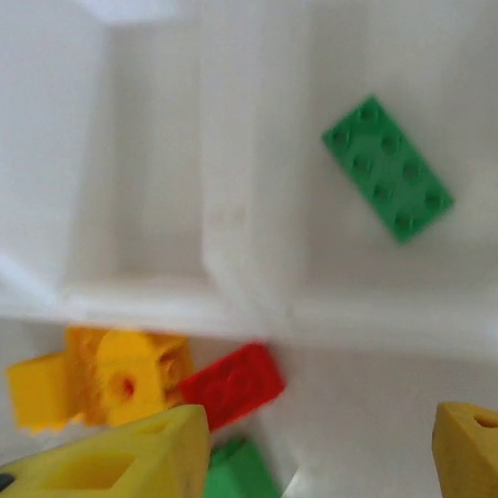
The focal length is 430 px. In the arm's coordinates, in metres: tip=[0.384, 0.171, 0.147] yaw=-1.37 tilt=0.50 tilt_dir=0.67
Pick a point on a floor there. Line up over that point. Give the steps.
Floor there: pixel (395, 411)
Where the gripper would land: (372, 341)
Offset right in the picture ~ 0.007 m
Offset up in the picture ~ -0.044 m
Picture right, in the arm's axes = (cos(yaw), sin(yaw)) = (cos(-1.37), sin(-1.37)) = (0.199, -0.980)
Picture up, in the arm's axes = (-sin(yaw), cos(yaw)) = (0.980, 0.199)
Move = offset right * picture right + offset up * picture up = 0.007 * (0.199, -0.980) + (-0.044) * (0.980, 0.199) = (-0.042, -0.016) m
Goal = tip + move = (0.384, 0.171) + (-0.042, -0.016) = (0.342, 0.155) m
Length of the move = sqrt((-0.042)**2 + (-0.016)**2) = 0.045 m
Lined up before the move (within 0.02 m)? 0.045 >= 0.02, so no
